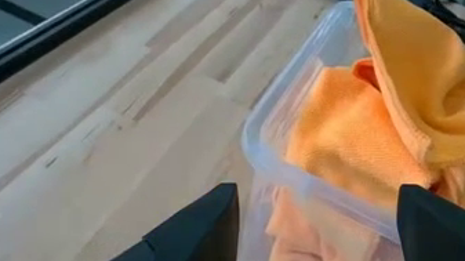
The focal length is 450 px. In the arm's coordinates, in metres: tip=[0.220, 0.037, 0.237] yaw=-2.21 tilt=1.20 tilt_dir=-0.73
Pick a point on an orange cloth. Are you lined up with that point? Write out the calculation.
Orange cloth: pixel (400, 124)
Where the gripper would land if lowered vertically: below the image
Gap right in the image ≈ 0.078 m
Gap up in the image ≈ 0.131 m
Image right, in the arm's axes = (cos(yaw), sin(yaw)) = (cos(-2.21), sin(-2.21)) = (-0.597, -0.803)
Image up, in the arm's axes = (-sin(yaw), cos(yaw)) = (0.803, -0.597)
Move = gap right × image right + gap up × image up = 0.078 × (-0.597, -0.803) + 0.131 × (0.803, -0.597) = (0.059, -0.141) m
Goal = tip + move = (0.220, 0.037) + (0.059, -0.141) = (0.279, -0.104) m
Length of the move = √(0.059² + (-0.141)²) = 0.153 m
Lined up (within 0.02 m)? 0.153 ≥ 0.02, so no
